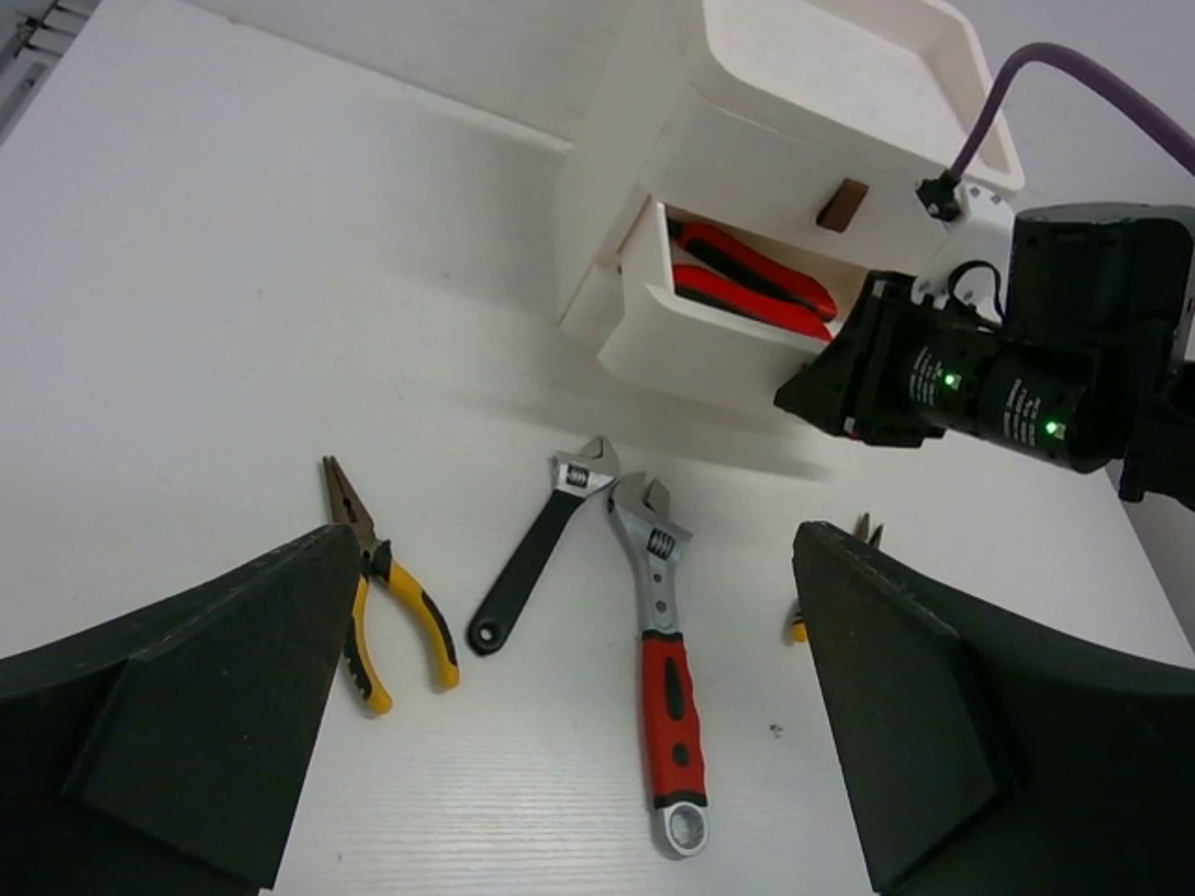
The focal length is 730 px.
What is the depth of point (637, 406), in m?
0.59
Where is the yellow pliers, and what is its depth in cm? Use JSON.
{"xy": [379, 564], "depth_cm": 42.7}
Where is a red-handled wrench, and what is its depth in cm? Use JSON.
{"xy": [654, 540], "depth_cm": 51.8}
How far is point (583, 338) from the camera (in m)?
0.60
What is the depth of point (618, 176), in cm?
52.0
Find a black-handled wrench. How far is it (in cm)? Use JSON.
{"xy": [583, 475], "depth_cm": 52.5}
